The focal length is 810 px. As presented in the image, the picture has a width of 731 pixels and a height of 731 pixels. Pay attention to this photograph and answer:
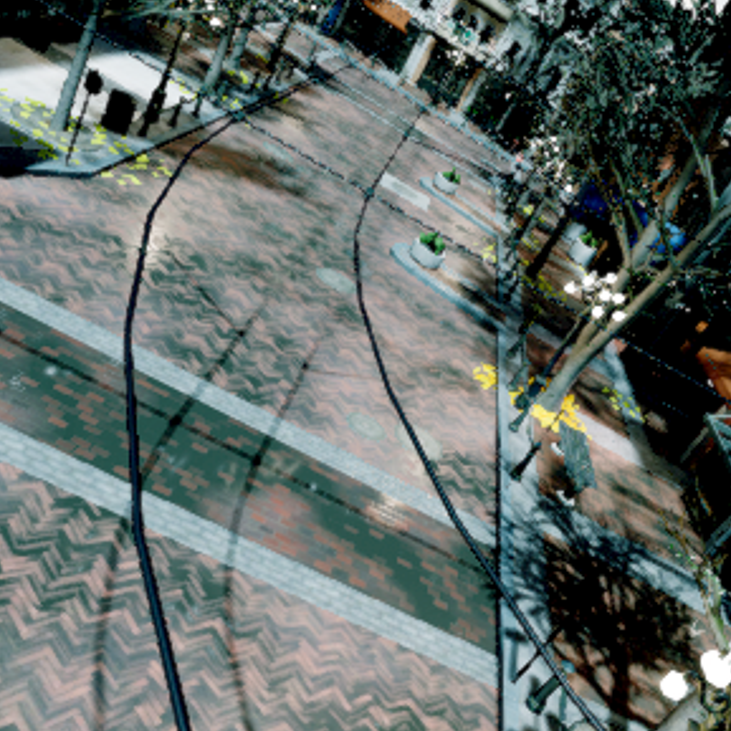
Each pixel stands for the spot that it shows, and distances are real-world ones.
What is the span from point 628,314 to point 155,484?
36.5ft

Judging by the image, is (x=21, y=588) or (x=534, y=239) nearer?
(x=21, y=588)

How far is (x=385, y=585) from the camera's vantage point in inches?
441

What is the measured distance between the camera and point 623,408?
71.8 ft

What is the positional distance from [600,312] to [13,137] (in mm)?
12311

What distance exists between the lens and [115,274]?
15018 mm

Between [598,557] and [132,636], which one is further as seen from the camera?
[598,557]

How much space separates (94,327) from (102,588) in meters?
5.35

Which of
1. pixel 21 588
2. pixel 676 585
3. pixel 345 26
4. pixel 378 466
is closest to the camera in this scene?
pixel 21 588

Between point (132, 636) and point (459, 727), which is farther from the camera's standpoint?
point (459, 727)

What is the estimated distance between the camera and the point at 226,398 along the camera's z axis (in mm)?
13330

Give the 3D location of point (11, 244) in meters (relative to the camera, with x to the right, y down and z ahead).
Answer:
(-5.71, -1.92, 14.24)

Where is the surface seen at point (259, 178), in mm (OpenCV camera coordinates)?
(-2793, -5078, 23317)

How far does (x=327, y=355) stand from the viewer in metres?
16.3

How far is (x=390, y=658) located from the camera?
1004cm

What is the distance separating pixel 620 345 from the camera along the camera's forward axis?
27.2 meters

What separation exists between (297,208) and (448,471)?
10683 millimetres

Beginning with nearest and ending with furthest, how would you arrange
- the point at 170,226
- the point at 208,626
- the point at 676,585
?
the point at 208,626 → the point at 676,585 → the point at 170,226

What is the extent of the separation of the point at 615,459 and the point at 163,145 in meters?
13.8

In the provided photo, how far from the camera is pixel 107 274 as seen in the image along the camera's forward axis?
14894 mm

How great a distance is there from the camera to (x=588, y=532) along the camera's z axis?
15.0 m

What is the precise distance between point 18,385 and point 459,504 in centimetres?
705

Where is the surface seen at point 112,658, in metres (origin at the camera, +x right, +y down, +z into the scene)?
(-2.52, 3.01, 8.35)
